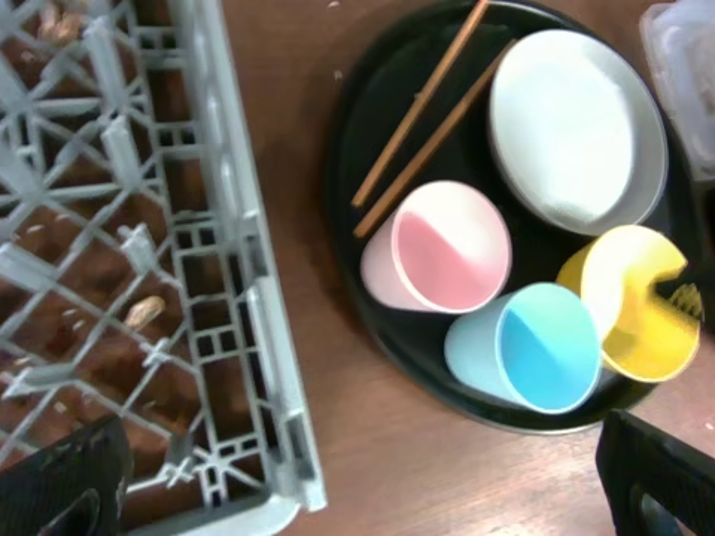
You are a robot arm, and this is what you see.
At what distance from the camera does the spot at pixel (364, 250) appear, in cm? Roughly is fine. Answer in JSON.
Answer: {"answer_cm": 35}
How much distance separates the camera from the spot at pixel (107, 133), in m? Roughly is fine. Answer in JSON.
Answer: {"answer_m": 0.23}
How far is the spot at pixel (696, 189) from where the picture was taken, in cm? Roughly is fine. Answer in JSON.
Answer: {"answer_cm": 45}
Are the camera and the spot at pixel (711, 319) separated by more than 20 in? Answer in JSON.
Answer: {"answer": false}
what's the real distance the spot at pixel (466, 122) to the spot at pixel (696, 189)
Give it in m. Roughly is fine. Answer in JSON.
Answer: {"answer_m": 0.24}
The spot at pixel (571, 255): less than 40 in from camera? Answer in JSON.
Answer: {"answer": true}
